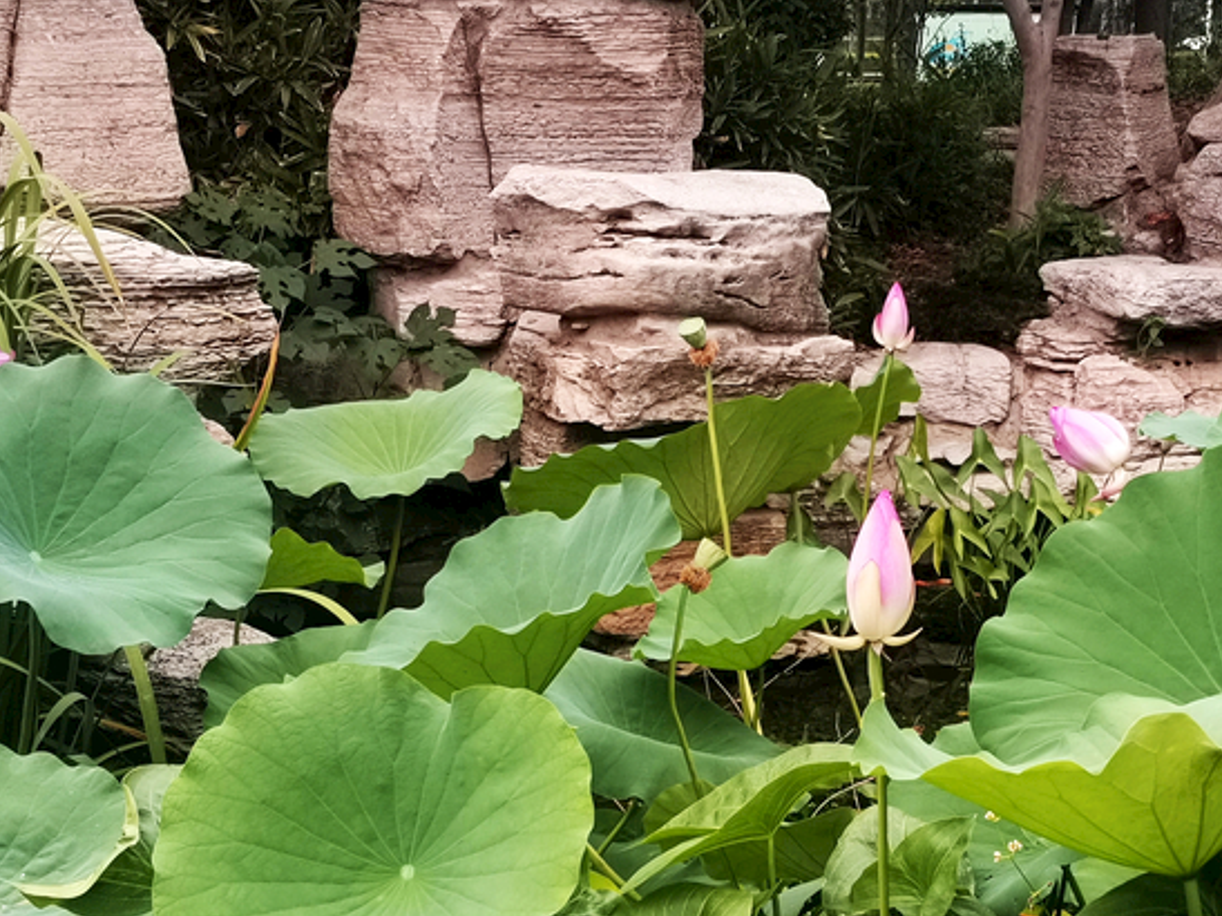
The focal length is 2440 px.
### To grasp the lotus flower bud at pixel (881, 577), what opening width is needed?
approx. 5 cm

### What is the direct line distance between the round lotus leaf at pixel (70, 501) and the lotus flower bud at pixel (881, 577)?
approx. 101 cm

### Can u tell how long the lotus flower bud at pixel (881, 577) is
approx. 11 cm

### Determine whether the round lotus leaf at pixel (70, 501) or the lotus flower bud at pixel (881, 577) is closer to the camera.
the lotus flower bud

